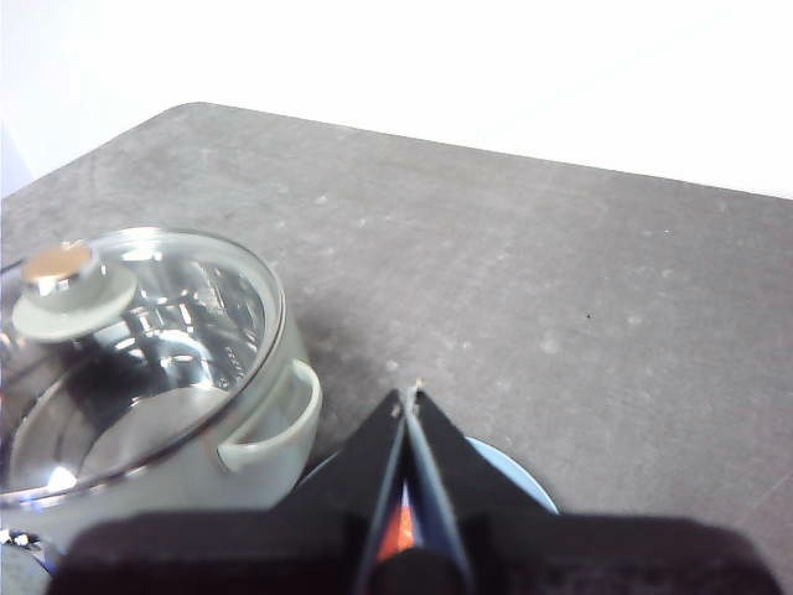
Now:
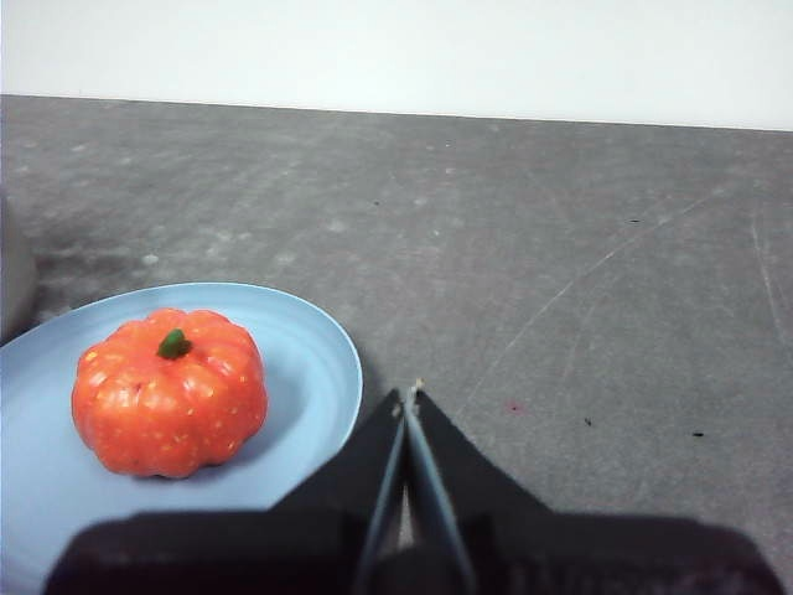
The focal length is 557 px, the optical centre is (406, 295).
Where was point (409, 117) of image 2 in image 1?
[626, 177]
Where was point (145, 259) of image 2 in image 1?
[387, 365]
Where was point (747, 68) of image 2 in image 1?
out of view
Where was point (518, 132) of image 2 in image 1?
[749, 215]
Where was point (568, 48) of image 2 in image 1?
out of view
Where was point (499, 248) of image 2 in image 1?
[714, 408]
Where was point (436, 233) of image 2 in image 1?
[649, 373]
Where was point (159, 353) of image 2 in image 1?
hidden
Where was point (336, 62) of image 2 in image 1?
[558, 115]
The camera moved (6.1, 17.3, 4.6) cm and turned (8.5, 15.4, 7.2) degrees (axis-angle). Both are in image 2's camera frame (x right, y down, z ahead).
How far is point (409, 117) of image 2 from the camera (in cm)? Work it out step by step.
In image 1: (626, 177)
Lens distortion: small
Corrected for the turn = (626, 177) rotated by (-8.5, -15.4, -7.2) degrees = (453, 251)
Parallax in y = 251 - 117 = 134 px
Pixels from centre = 251 - 295 = -44 px
Depth = (focal length * move down - pixels from centre * move ahead) / parallax = (557 * 17.3 - (-44) * 4.6) / 134 = (9636.1 - (-202.4)) / 134 = 9838.5 / 134 = 73.4 cm
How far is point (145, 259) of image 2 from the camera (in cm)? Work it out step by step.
In image 1: (387, 365)
Lens distortion: small
Corrected for the turn = (387, 365) rotated by (-8.5, -15.4, -7.2) degrees = (244, 469)
Parallax in y = 469 - 259 = 210 px
Pixels from centre = 469 - 295 = 174 px
Depth = (focal length * move down - pixels from centre * move ahead) / parallax = (557 * 17.3 - 174 * 4.6) / 210 = (9636.1 - 800.4) / 210 = 8835.7 / 210 = 42.1 cm
